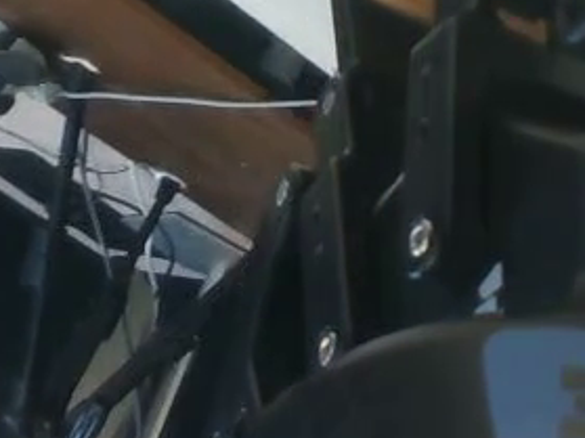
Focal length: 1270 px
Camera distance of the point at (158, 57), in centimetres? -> That's 109.9 cm.
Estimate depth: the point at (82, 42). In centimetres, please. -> About 115.1 cm.
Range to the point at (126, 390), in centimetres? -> Its depth is about 120.6 cm.
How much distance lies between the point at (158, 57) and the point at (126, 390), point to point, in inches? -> About 12.7 in, straight-line.
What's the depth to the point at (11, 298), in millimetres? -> About 3430 mm.
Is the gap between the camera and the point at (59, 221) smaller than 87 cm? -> no
